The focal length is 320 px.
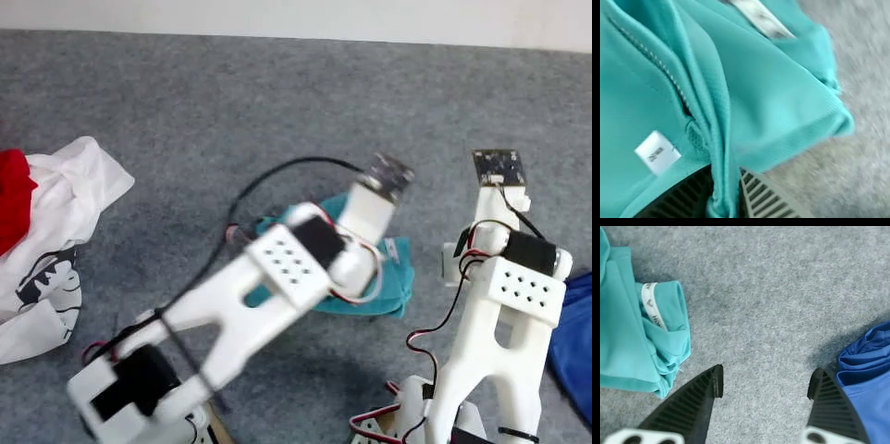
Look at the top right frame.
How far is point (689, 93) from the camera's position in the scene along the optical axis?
0.13 metres

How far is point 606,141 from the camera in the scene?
0.15 metres

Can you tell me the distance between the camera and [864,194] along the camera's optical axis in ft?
0.68

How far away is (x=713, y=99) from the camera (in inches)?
5.17

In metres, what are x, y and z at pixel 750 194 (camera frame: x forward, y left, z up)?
(0.106, -0.002, -0.029)

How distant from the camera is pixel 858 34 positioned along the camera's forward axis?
0.619 ft

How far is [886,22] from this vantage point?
0.623 ft

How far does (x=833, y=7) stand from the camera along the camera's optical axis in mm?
184

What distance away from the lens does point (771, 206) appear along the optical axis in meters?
0.10

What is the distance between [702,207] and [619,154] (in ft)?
0.20

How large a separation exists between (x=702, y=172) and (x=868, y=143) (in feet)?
0.40

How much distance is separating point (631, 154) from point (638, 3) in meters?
0.07

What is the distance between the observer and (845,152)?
20.0cm

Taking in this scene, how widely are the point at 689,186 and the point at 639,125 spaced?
0.169 ft

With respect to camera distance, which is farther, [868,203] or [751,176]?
[868,203]

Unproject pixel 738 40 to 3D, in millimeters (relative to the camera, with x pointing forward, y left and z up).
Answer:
(153, 3, 33)

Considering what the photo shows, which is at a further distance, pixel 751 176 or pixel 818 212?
pixel 818 212

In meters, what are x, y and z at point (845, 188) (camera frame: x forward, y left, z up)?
(0.204, -0.064, -0.051)

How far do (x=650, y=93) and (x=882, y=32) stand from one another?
13.6cm
